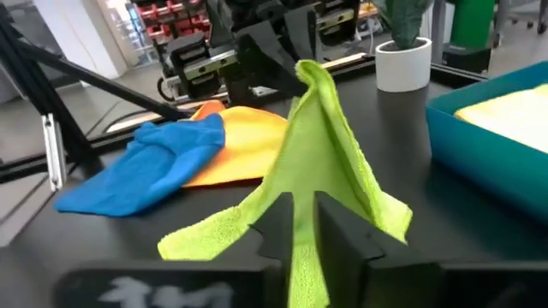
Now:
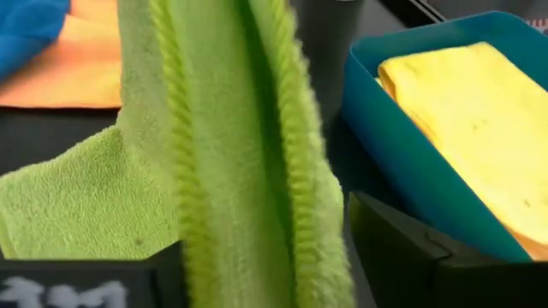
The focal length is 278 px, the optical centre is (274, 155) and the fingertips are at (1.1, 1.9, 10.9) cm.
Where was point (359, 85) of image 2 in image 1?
[441, 126]
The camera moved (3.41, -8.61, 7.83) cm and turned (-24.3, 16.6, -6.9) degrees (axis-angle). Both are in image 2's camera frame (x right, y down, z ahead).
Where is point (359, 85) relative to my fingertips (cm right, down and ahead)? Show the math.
In image 1: (441, 126)
Lens distortion: small
Without the rotation = (441, 126) rotated by (24.3, -16.6, 6.9) degrees = (367, 22)
Shift in y = 22 - 85 = -63 px
Pixels from centre = 22 - 155 = -133 px
Depth = (focal length · move down - pixels from centre · move ahead) / shift = (278 · (-8.61) - (-133) · 7.83) / (-63) = (-2393.58 - (-1041.39)) / (-63) = -1352.19 / (-63) = 21.5 cm
Right of the camera = (x - centre x) · depth / focal length = (359 - 274) · 21.5 / 278 = 6.6 cm
Down from the camera = (y - centre y) · depth / focal length = (85 - 155) · 21.5 / 278 = -5.4 cm
From the fingertips = (right, down, depth) - fingertips = (6.6, -5.4, 21.5) - (1.1, 1.9, 10.9) = (5.5, -7.3, 10.6) cm
Between the fingers? no
